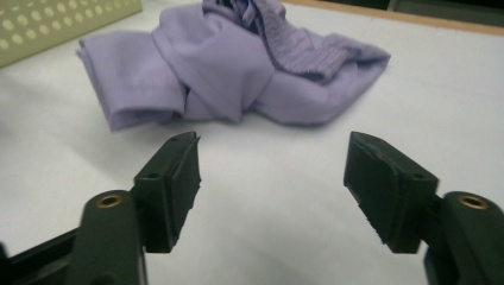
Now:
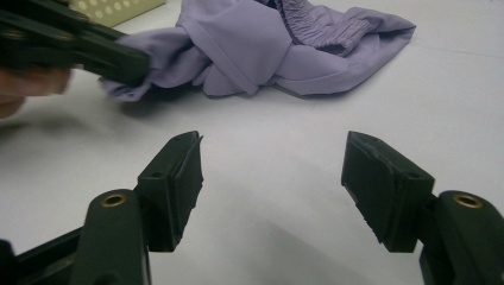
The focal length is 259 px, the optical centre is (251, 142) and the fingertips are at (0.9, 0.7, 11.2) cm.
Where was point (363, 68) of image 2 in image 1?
[341, 98]
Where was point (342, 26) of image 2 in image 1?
[322, 53]
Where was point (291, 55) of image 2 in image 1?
[274, 84]
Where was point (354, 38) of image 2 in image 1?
[334, 67]
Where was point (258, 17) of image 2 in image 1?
[239, 41]
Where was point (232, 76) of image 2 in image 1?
[212, 102]
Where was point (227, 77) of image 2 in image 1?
[206, 103]
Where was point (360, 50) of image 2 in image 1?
[339, 79]
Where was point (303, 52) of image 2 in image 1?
[284, 81]
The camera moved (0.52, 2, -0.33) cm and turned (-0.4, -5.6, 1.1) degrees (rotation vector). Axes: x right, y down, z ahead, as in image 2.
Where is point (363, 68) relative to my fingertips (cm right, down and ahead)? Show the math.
In image 1: (341, 98)
Lens distortion: small
With the camera's turn undone = (341, 98) rotated by (0.4, 5.6, -1.1) degrees = (370, 92)
Parallax in y = 92 - 68 = 24 px
Pixels from centre = 92 - 142 = -50 px
Depth = (focal length × move down - pixels from centre × move ahead) / parallax = (259 × 2 - (-50) × (-0.33)) / 24 = (518 - 16.5) / 24 = 501.5 / 24 = 20.9 cm
Right of the camera = (x - centre x) × depth / focal length = (363 - 251) × 20.9 / 259 = 9.0 cm
Down from the camera = (y - centre y) × depth / focal length = (68 - 142) × 20.9 / 259 = -6.0 cm
Offset = (right, down, depth) - fingertips = (9.0, -6.0, 20.9) - (0.9, 0.7, 11.2) = (8.1, -6.7, 9.7) cm
Is that point where the fingertips would close? no
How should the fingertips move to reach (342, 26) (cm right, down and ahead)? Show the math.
In image 1: (322, 53)
Lens distortion: small
With the camera's turn undone = (322, 53) rotated by (0.4, 5.6, -1.1) degrees = (348, 46)
Parallax in y = 46 - 26 = 20 px
Pixels from centre = 46 - 142 = -96 px
Depth = (focal length × move down - pixels from centre × move ahead) / parallax = (259 × 2 - (-96) × (-0.33)) / 20 = (518 - 31.68) / 20 = 486.32 / 20 = 24.3 cm
Right of the camera = (x - centre x) × depth / focal length = (342 - 251) × 24.3 / 259 = 8.5 cm
Down from the camera = (y - centre y) × depth / focal length = (26 - 142) × 24.3 / 259 = -10.9 cm
Offset = (right, down, depth) - fingertips = (8.5, -10.9, 24.3) - (0.9, 0.7, 11.2) = (7.6, -11.6, 13.1) cm
Is that point where the fingertips would close? no
